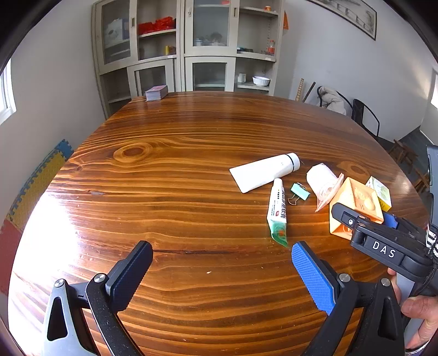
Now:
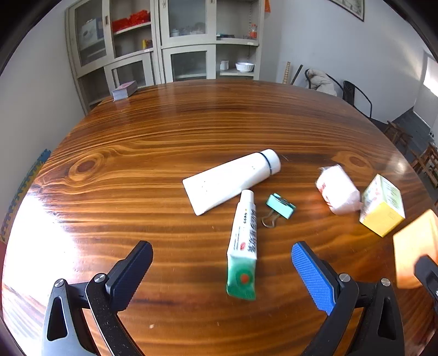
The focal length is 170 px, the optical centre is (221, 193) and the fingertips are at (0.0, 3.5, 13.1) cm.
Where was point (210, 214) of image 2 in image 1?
[252, 193]
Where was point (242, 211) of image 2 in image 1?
[276, 191]
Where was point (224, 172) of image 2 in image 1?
[261, 166]
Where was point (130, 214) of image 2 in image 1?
[187, 189]
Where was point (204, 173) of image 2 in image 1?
[246, 165]
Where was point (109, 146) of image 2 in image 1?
[155, 139]
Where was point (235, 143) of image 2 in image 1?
[263, 147]
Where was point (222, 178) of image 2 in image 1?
[260, 169]
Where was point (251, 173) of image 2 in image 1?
[281, 167]
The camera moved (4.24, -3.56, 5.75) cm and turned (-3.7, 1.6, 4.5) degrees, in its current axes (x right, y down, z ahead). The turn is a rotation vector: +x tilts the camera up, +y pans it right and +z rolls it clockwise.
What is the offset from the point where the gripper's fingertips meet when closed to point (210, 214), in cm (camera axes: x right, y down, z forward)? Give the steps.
Same point in image 1: (252, 193)
Lens distortion: small
With the camera's turn undone = (252, 193) rotated by (3.7, -1.6, -4.5) degrees = (247, 180)
Disparity in x = 247 - 210 = 37 px
Pixels from centre = 247 - 221 = 26 px
Depth = (focal length × move right - pixels from centre × move ahead) / disparity = (170 × 4.24 - 26 × 5.75) / 37 = (720.8 - 149.5) / 37 = 571.3 / 37 = 15.4 cm
Right of the camera = (x - centre x) × depth / focal length = (210 - 221) × 15.4 / 170 = -1.0 cm
Down from the camera = (y - centre y) × depth / focal length = (214 - 193) × 15.4 / 170 = 1.9 cm
Offset = (right, down, depth) - fingertips = (-1.0, 1.9, 15.4) - (0.0, 3.5, 13.1) = (-1.0, -1.6, 2.3) cm
Between the fingers? no
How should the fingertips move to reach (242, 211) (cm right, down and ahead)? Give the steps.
Same point in image 1: (276, 191)
Lens distortion: small
With the camera's turn undone = (276, 191) rotated by (3.7, -1.6, -4.5) degrees = (270, 176)
Disparity in y = 176 - 211 = -35 px
Pixels from centre = 176 - 193 = -17 px
Depth = (focal length × move down - pixels from centre × move ahead) / disparity = (170 × (-3.56) - (-17) × 5.75) / (-35) = (-605.2 - (-97.75)) / (-35) = -507.45 / (-35) = 14.5 cm
Right of the camera = (x - centre x) × depth / focal length = (242 - 221) × 14.5 / 170 = 1.8 cm
Down from the camera = (y - centre y) × depth / focal length = (211 - 193) × 14.5 / 170 = 1.5 cm
Offset = (right, down, depth) - fingertips = (1.8, 1.5, 14.5) - (0.0, 3.5, 13.1) = (1.8, -2.0, 1.4) cm
Between the fingers? no
